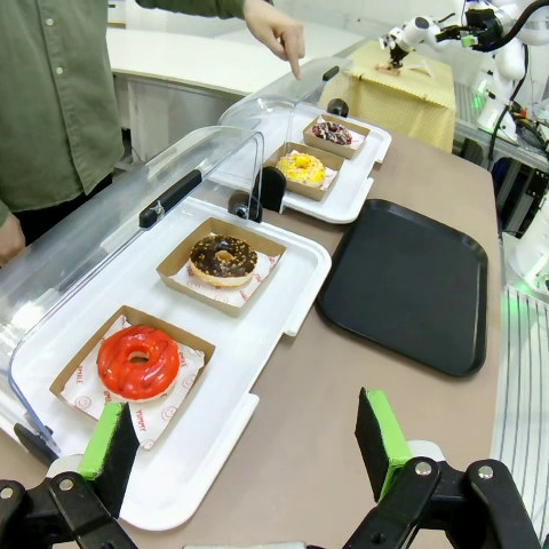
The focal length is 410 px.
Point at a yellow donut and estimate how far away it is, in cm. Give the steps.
Pixel: (303, 168)
Opposite edges: (279, 160), (324, 175)
Span in the image = sqrt((324 - 279)**2 + (175 - 160)**2) = 47 px
Real span ~ 9.1 cm
Distance from the camera = focal length * real span / span in the image = 410 * 9.1 / 47 = 79.4 cm
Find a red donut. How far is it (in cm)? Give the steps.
Pixel: (143, 378)
Opposite edges: (97, 363), (178, 363)
Span in the image = 178 - 97 = 81 px
Real span ~ 8.9 cm
Distance from the camera = focal length * real span / span in the image = 410 * 8.9 / 81 = 45.0 cm
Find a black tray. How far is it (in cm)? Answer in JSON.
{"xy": [405, 283], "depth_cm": 59.9}
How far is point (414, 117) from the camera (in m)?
1.495
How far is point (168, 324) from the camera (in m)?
0.478
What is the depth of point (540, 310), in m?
0.746
